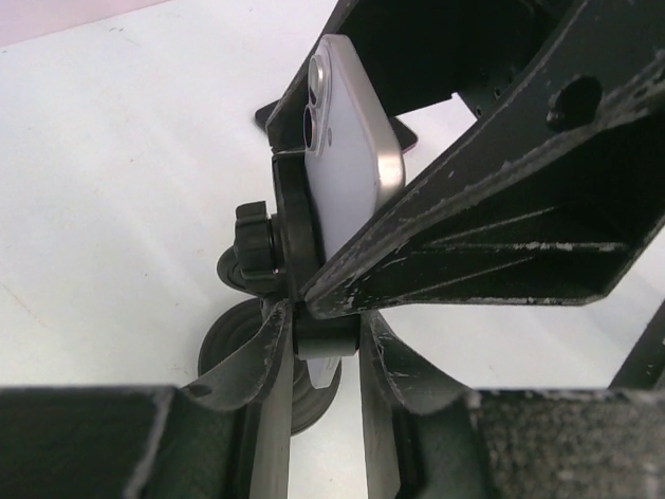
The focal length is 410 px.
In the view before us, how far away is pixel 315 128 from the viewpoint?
5.55 inches

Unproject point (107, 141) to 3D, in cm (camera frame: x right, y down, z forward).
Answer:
(-23.3, -11.2, 42.6)

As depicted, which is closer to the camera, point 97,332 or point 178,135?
point 97,332

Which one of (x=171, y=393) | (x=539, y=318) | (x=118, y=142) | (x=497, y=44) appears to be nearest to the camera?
(x=171, y=393)

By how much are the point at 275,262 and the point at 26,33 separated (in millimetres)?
527

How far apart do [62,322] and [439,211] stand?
1.133 ft

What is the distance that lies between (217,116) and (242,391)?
44.7 centimetres

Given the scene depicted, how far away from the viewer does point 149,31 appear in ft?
1.71

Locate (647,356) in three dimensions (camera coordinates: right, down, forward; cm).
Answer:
(30.2, 10.3, 39.0)

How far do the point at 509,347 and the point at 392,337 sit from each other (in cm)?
31.9

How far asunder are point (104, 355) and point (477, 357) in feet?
1.02

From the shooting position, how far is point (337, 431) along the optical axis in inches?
12.57

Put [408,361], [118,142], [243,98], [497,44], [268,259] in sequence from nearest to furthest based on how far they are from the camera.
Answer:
[408,361] → [497,44] → [268,259] → [118,142] → [243,98]

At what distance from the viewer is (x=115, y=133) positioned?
433 millimetres

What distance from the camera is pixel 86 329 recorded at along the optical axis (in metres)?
0.33

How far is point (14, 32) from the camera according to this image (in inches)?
18.62

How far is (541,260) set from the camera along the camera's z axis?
0.12m

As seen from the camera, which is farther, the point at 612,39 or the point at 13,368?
the point at 13,368

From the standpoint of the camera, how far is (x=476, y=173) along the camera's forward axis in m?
0.08

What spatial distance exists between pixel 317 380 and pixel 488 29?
15.9 centimetres

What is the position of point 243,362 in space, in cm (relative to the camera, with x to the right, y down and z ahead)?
(-1.9, 2.4, 8.9)

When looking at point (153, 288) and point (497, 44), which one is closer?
point (497, 44)

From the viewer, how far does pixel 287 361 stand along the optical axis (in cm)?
9.7
